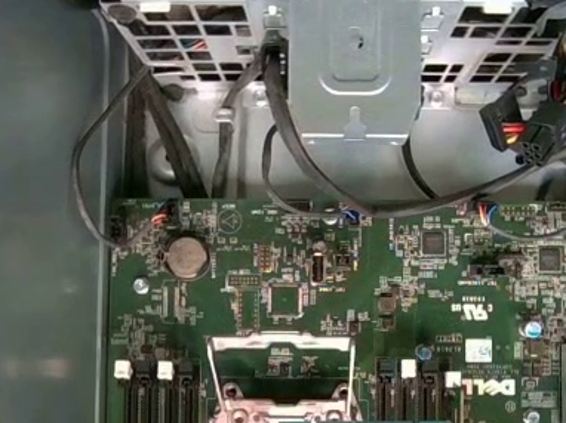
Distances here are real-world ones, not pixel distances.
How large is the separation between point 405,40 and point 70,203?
156 mm

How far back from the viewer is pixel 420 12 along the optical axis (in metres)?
0.22

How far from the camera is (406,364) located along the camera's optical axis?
26.4 cm

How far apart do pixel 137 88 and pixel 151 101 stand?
0.57 inches

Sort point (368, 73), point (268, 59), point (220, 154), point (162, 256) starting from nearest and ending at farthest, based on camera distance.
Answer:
point (368, 73) → point (268, 59) → point (162, 256) → point (220, 154)

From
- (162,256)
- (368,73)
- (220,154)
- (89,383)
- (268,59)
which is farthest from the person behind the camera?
(220,154)

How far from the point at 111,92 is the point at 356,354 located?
0.597 feet

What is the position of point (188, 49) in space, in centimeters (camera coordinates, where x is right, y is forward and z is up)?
(-4.2, 27.6, 7.3)

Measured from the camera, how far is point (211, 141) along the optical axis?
323 millimetres

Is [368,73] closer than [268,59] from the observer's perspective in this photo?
Yes

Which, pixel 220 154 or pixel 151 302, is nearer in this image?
pixel 151 302

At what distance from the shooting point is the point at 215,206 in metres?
0.30

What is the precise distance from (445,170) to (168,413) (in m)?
0.19

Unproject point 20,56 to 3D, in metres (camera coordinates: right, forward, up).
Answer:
(-0.094, 0.222, 0.055)

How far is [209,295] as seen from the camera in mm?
294

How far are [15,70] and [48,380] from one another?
119 mm

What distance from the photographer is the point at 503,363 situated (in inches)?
10.98

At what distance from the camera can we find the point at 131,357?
292 millimetres

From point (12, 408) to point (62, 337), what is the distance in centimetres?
4.6

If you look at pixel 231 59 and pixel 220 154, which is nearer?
pixel 231 59

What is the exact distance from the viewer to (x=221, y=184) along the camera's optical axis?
31.5 centimetres

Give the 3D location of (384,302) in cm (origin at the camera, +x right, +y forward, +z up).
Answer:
(5.1, 28.7, -4.5)

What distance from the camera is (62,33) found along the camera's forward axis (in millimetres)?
260
